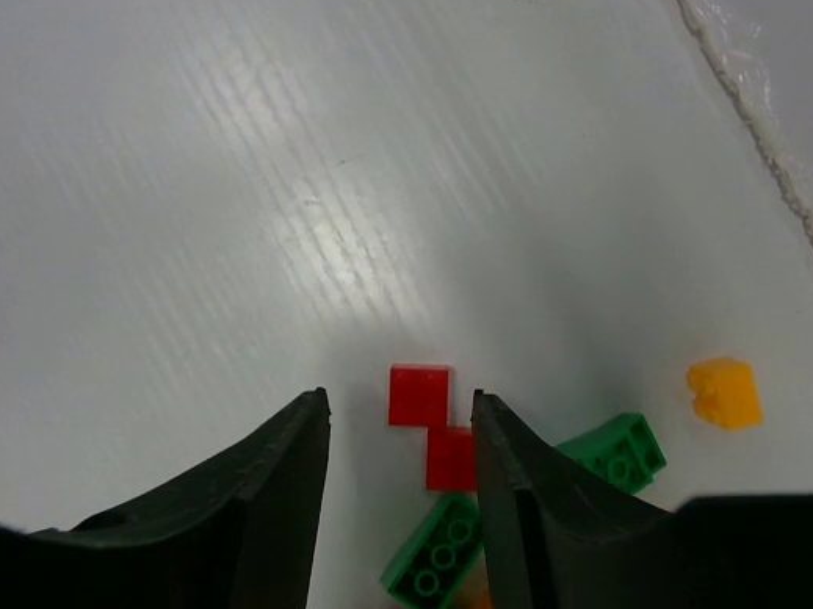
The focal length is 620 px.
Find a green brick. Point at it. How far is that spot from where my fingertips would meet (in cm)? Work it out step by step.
Where the fingertips would meet: pixel (397, 410), depth ≈ 14.9 cm
Green brick: pixel (425, 575), depth ≈ 16.8 cm
Ahead = object depth - fingertip depth = 16.8 - 14.9 = 1.9 cm
Right of the fingertips ≈ 0.7 cm
Down from the fingertips ≈ 4.8 cm
Straight-line distance = sqrt(ahead^2 + right^2 + down^2) = sqrt(1.9^2 + 0.7^2 + 4.8^2) = 5.2 cm
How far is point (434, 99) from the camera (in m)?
0.17
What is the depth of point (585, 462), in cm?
15.6
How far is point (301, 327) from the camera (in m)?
0.17
